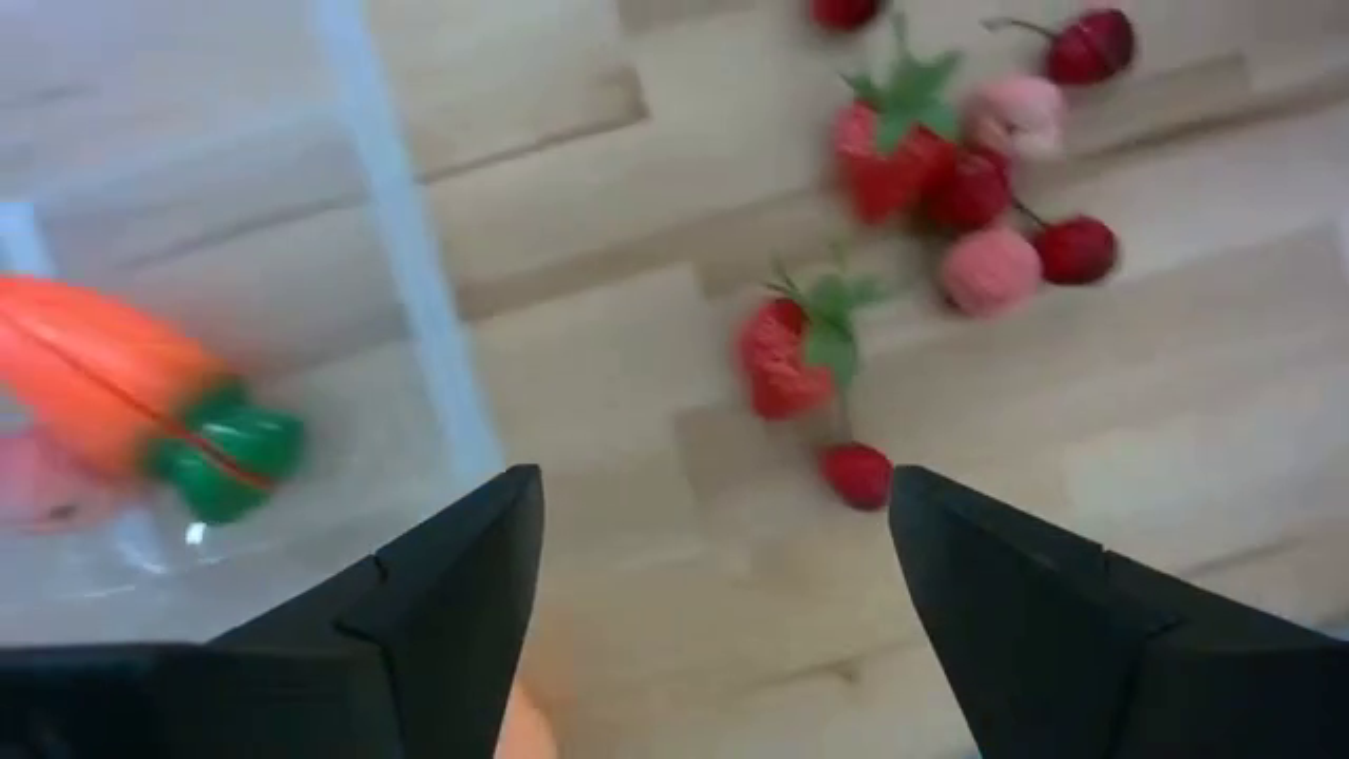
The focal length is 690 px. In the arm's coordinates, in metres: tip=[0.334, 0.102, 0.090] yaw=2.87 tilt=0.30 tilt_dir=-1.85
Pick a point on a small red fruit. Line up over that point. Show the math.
Small red fruit: at (966, 203)
Spot straight below the gripper: (705, 423)
Error right in the image ~ 0.072 m
Error up in the image ~ 0.064 m
Image right, in the arm's axes = (cos(yaw), sin(yaw)) = (cos(2.87), sin(2.87)) = (-0.963, 0.268)
Image up, in the arm's axes = (-sin(yaw), cos(yaw)) = (-0.268, -0.963)
Move = error right * image right + error up * image up = 0.072 * (-0.963, 0.268) + 0.064 * (-0.268, -0.963) = (-0.086, -0.042) m
New position = tip + move = (0.334, 0.102) + (-0.086, -0.042) = (0.248, 0.060) m
Distance to move = sqrt((-0.086)**2 + (-0.042)**2) = 0.096 m
Lined up before the move (within 0.02 m)? 0.096 >= 0.02, so no
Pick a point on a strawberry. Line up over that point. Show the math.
Strawberry: at (896, 125)
Spot straight below the gripper: (705, 423)
Error right in the image ~ 0.048 m
Error up in the image ~ 0.081 m
Image right, in the arm's axes = (cos(yaw), sin(yaw)) = (cos(2.87), sin(2.87)) = (-0.963, 0.268)
Image up, in the arm's axes = (-sin(yaw), cos(yaw)) = (-0.268, -0.963)
Move = error right * image right + error up * image up = 0.048 * (-0.963, 0.268) + 0.081 * (-0.268, -0.963) = (-0.068, -0.065) m
New position = tip + move = (0.334, 0.102) + (-0.068, -0.065) = (0.266, 0.037) m
Distance to move = sqrt((-0.068)**2 + (-0.065)**2) = 0.094 m
Lined up before the move (within 0.02 m)? 0.094 >= 0.02, so no
